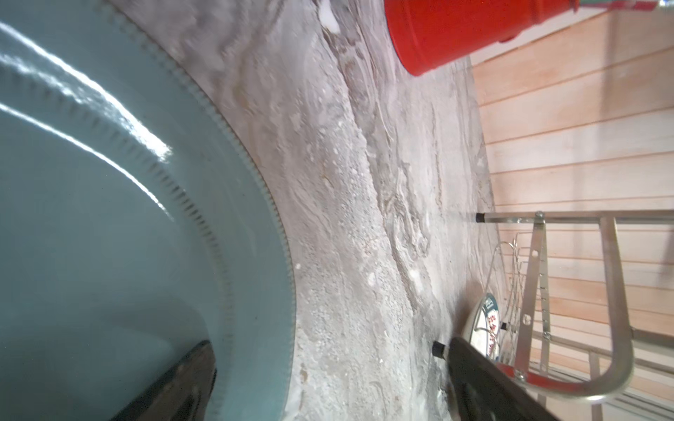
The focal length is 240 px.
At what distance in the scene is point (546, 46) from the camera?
1.121 ft

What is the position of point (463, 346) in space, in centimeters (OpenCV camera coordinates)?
(4.8, 4.3, 8.4)

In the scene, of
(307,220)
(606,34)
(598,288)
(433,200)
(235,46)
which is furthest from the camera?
(598,288)

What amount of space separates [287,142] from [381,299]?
0.470 feet

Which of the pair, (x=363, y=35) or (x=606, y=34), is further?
(x=606, y=34)

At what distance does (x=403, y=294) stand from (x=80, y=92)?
0.790 ft

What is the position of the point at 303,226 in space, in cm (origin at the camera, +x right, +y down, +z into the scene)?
(-1.7, 0.6, 14.4)

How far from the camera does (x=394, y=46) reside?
21.3cm

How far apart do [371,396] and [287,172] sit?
0.601 ft

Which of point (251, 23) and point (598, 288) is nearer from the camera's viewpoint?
point (251, 23)

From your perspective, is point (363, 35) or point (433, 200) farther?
point (433, 200)

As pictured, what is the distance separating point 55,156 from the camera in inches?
2.82

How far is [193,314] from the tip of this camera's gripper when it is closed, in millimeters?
57

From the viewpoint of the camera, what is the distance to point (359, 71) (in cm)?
18.0

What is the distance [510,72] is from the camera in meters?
0.377

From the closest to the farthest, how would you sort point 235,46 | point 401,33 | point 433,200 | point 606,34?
1. point 235,46
2. point 401,33
3. point 433,200
4. point 606,34

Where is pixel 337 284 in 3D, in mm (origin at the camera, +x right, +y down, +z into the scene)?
(5, 44, 166)

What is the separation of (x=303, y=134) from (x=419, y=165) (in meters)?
0.155

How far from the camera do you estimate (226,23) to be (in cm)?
11.1

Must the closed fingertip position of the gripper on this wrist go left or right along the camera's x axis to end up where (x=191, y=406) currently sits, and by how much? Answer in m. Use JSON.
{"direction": "left", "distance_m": 0.046}

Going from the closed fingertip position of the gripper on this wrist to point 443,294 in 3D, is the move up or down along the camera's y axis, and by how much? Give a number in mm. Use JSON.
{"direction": "down", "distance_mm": 43}

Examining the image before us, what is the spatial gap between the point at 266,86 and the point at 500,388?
0.150 m

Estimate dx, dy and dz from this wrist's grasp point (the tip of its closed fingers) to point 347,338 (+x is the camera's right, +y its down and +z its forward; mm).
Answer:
(13, 32, 79)

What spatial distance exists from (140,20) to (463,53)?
238 mm

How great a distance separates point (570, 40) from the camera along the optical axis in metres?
0.327

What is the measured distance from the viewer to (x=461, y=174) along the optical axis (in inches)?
13.60

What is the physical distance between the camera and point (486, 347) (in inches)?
16.26
